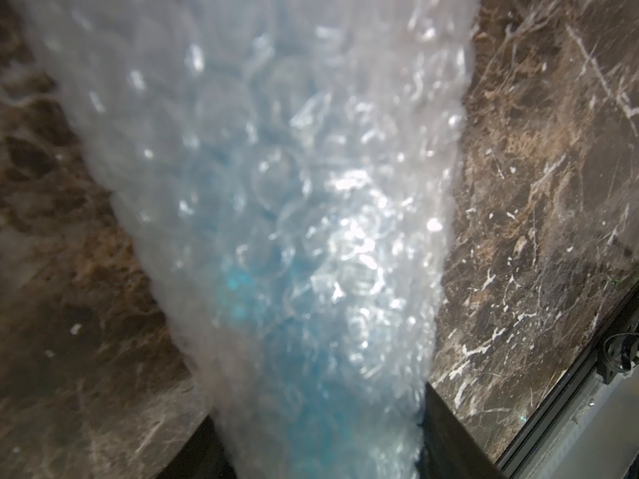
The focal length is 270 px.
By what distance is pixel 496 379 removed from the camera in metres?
0.209

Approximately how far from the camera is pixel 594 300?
0.867 ft

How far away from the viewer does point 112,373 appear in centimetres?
9.2

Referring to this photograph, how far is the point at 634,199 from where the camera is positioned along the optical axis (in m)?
0.255

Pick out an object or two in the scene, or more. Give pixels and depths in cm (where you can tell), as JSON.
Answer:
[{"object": "bubble wrap", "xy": [301, 206]}, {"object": "tabletop", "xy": [571, 166], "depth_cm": 18.9}]

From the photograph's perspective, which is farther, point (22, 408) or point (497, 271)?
point (497, 271)

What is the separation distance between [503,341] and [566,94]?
0.166 meters

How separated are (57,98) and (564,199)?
28.1 centimetres

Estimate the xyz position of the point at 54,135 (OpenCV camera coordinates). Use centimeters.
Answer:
(-7.1, -2.6, 7.4)

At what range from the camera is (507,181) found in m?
0.161

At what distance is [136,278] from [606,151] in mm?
324

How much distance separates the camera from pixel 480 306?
0.177 metres

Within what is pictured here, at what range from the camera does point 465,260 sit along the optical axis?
160 millimetres

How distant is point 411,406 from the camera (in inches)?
2.55

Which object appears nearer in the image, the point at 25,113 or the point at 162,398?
the point at 25,113

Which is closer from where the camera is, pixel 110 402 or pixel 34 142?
pixel 34 142

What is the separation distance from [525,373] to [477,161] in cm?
19.7

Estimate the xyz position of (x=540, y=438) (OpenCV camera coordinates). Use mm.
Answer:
(233, 195, 272)
